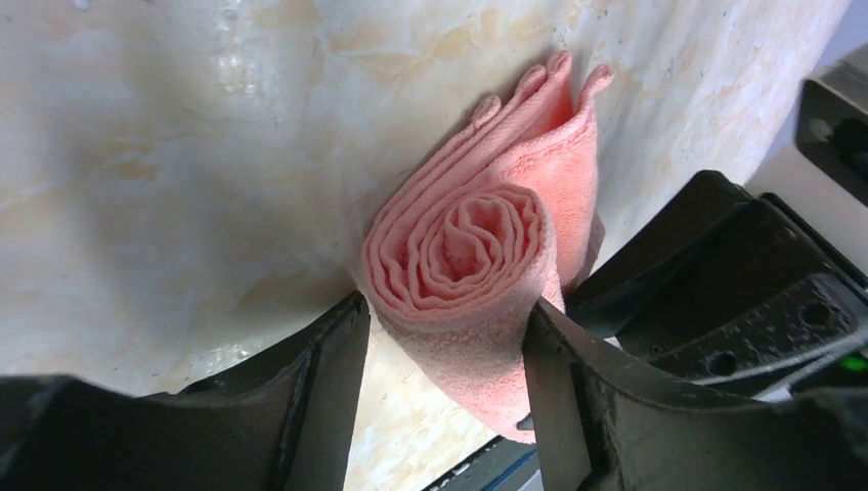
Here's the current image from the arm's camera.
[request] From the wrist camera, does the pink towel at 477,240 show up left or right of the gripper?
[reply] right
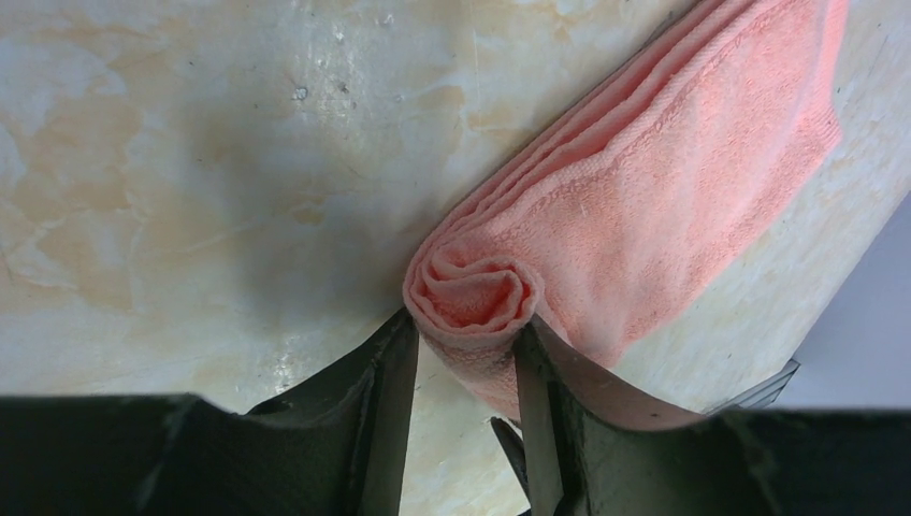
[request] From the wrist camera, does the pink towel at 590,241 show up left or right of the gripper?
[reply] right
